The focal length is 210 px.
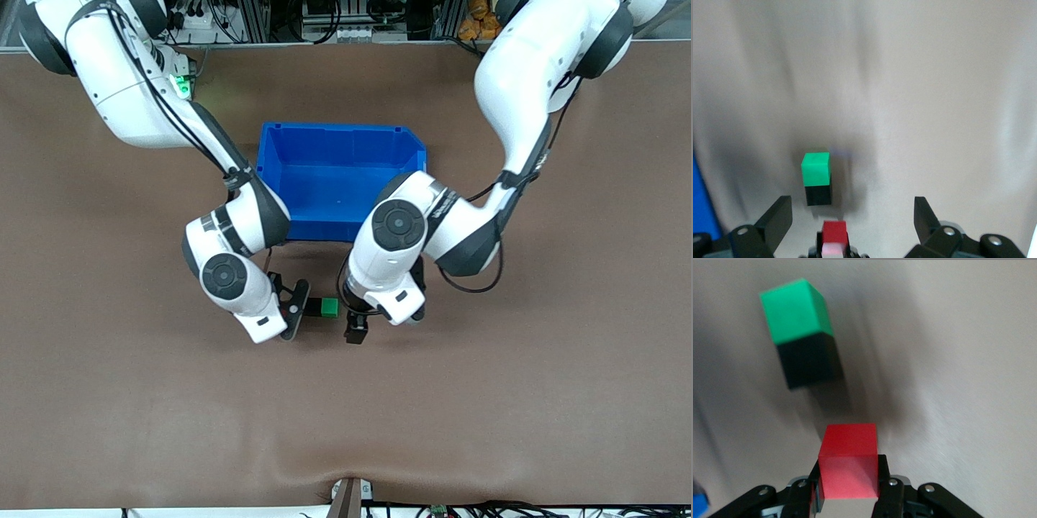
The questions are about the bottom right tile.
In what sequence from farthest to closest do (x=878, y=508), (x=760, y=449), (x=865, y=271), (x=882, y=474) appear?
(x=760, y=449)
(x=865, y=271)
(x=882, y=474)
(x=878, y=508)

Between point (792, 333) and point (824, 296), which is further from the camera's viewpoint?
point (824, 296)

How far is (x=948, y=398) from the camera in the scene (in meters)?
0.170

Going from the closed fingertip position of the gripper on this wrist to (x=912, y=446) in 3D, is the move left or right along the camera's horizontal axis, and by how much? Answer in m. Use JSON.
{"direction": "right", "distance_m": 0.050}

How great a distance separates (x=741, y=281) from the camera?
177 millimetres

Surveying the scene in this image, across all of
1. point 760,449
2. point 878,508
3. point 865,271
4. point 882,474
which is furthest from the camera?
point 760,449

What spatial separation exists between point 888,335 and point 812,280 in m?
0.077

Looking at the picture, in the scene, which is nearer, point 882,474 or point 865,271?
point 882,474

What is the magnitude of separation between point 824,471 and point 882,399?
2.93 inches

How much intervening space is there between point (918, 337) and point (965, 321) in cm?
3.7

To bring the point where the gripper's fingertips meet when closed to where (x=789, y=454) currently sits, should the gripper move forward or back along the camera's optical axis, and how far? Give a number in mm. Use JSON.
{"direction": "forward", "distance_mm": 27}

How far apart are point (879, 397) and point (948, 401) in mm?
57

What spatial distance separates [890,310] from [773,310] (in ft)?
0.285

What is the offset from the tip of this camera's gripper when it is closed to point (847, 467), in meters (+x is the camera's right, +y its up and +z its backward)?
(-0.001, 0.012, 0.036)

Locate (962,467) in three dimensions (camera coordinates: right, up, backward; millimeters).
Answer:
(82, -66, -175)

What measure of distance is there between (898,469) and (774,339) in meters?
0.143

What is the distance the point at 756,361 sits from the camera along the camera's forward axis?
0.184 metres

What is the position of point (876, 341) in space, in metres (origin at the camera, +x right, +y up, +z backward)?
(0.008, 0.039, -0.170)

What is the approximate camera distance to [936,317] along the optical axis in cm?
16.3

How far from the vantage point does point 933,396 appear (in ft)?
0.560

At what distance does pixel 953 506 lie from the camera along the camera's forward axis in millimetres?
94

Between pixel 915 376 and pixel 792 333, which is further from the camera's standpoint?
pixel 915 376

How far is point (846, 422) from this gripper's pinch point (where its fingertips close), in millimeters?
37

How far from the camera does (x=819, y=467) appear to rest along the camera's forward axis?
5.11 inches

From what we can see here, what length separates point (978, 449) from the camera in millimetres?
172

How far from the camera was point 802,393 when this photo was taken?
18.2cm

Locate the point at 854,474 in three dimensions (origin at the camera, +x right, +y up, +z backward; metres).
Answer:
(-0.007, -0.053, -0.129)
